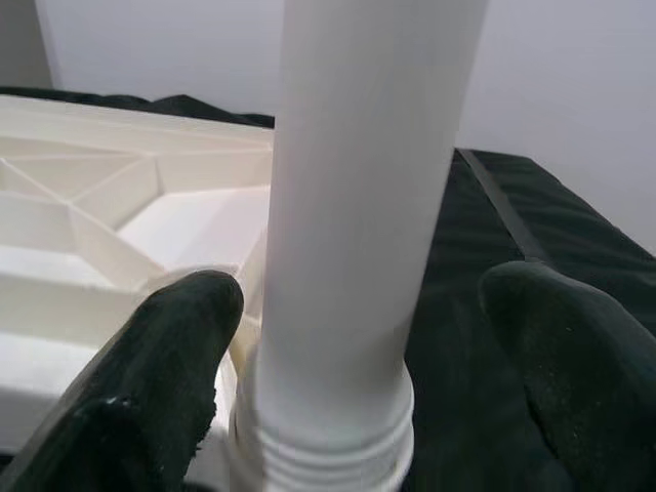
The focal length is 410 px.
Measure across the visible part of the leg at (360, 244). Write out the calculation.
True size ~ 3.5 cm
Edge pixels: (268, 233), (427, 253)
Size in pixels = sqrt((427 - 268)**2 + (253 - 233)**2) = 160 px
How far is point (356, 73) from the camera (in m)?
0.067
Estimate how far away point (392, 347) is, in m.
0.090
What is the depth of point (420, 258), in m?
0.089
